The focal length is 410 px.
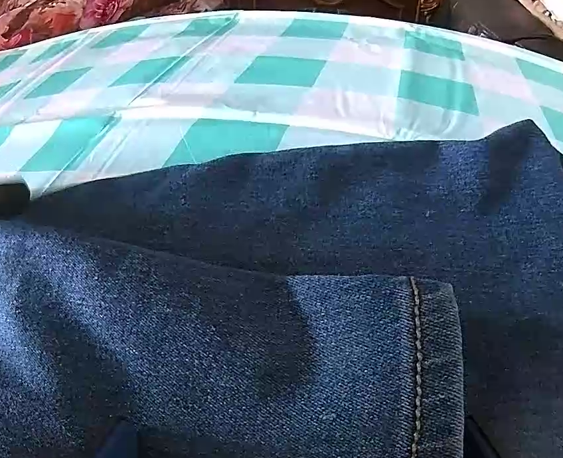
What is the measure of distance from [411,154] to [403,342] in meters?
0.10

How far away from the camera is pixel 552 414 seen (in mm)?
97

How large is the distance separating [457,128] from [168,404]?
221mm

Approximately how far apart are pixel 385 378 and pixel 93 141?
231 mm

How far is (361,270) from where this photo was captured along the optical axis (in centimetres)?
13.9

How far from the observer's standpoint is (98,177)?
21.3 cm

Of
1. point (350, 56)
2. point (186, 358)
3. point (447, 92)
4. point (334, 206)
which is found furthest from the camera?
point (350, 56)

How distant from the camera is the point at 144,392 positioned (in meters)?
0.11

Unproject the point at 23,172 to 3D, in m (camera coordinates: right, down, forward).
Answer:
(-0.169, -0.046, 0.232)

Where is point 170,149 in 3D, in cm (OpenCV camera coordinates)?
(-6.2, -4.6, 22.3)

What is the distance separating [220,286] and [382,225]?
2.63 inches

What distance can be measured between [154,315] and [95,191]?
9.2cm

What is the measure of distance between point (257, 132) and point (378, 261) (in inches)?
4.69

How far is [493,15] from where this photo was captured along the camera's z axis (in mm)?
569

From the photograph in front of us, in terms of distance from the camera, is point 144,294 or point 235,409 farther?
point 144,294

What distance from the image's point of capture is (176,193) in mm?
172

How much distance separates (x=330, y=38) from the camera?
13.74 inches

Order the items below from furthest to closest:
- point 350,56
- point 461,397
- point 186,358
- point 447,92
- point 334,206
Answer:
point 350,56
point 447,92
point 334,206
point 186,358
point 461,397

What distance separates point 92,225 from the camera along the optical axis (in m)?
0.17

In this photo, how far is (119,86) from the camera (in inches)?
12.09

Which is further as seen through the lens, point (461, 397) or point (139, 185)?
point (139, 185)

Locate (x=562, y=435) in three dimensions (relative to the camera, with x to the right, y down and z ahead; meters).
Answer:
(0.087, 0.059, 0.092)
